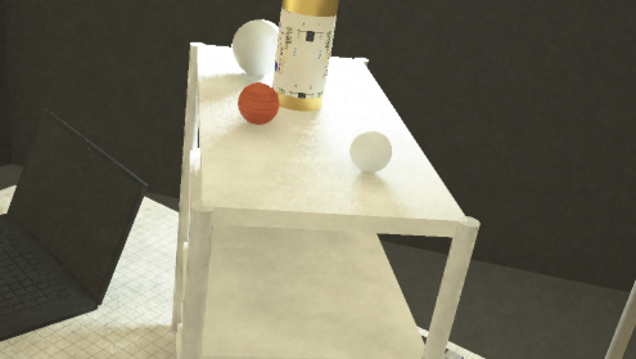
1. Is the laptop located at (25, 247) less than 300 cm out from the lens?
Yes
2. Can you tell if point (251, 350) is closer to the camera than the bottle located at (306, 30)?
Yes
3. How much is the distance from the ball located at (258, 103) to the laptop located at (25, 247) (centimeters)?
77.0 cm
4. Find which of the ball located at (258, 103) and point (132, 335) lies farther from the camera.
Point (132, 335)
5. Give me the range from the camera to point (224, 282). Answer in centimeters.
78.7 cm
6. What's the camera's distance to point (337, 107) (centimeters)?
87.2 cm
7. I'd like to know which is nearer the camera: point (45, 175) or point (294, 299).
Point (294, 299)
